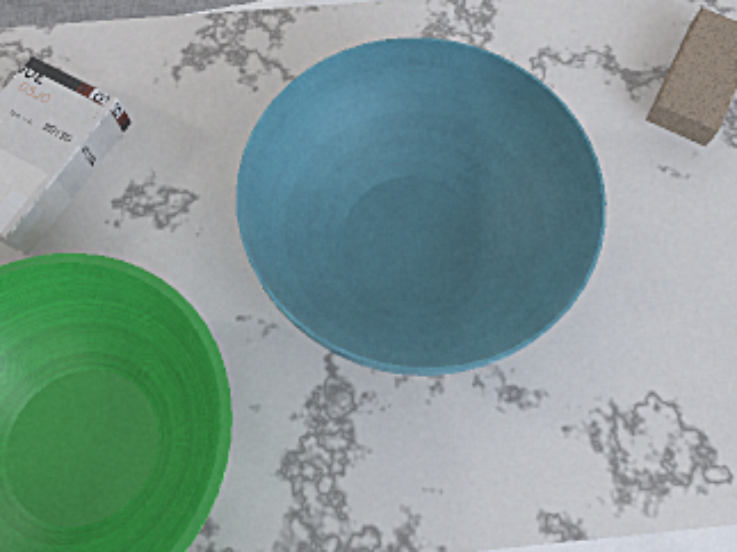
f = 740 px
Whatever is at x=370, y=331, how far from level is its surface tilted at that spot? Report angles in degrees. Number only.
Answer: 39
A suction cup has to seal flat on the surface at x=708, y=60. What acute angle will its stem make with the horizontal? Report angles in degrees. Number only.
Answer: 90
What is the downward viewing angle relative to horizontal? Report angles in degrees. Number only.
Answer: 71
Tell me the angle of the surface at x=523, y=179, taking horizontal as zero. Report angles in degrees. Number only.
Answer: 42
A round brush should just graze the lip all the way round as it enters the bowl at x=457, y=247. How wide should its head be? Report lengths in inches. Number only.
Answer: 4.9
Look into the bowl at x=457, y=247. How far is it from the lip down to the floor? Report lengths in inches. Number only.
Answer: 1.8
